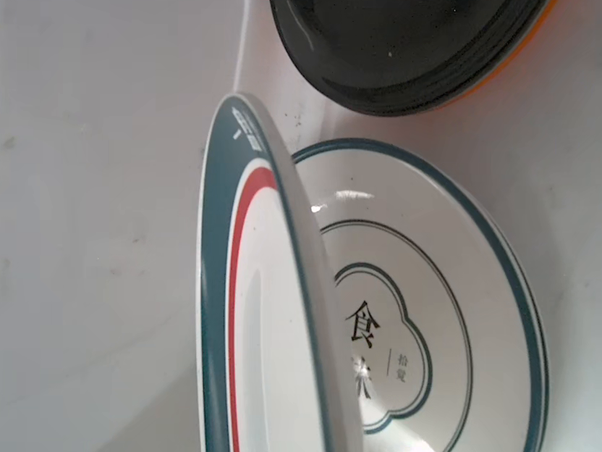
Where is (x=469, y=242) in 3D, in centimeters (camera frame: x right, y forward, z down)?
(6.8, 18.7, 0.6)

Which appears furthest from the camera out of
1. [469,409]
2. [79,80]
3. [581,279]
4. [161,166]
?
[161,166]

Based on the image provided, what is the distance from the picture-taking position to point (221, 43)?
0.845 feet

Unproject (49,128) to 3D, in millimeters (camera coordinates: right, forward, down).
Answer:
(-102, 217, -38)

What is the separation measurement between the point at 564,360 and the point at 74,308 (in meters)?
0.221

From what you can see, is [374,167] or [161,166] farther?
[161,166]

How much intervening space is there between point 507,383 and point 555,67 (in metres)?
0.118

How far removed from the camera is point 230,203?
16.9 centimetres

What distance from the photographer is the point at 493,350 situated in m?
0.187

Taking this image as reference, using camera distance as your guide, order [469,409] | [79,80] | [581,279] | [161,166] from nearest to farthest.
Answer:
[581,279]
[469,409]
[79,80]
[161,166]

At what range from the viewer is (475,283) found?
0.624 feet

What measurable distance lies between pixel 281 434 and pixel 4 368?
143 millimetres

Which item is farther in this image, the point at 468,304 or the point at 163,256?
the point at 163,256

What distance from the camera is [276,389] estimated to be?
0.545ft

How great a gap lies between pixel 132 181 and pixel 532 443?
0.674 feet

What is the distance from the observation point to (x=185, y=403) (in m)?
0.303

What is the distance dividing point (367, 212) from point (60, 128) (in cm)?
13.6

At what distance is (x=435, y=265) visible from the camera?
205 mm

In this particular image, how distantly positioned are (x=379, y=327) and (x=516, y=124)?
0.105 metres

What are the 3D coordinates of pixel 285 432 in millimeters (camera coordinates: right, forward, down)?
(-4, 159, 62)

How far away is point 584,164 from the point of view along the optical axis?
0.175 metres

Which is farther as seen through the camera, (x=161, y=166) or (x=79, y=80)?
(x=161, y=166)

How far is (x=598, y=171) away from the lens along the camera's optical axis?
17.2cm
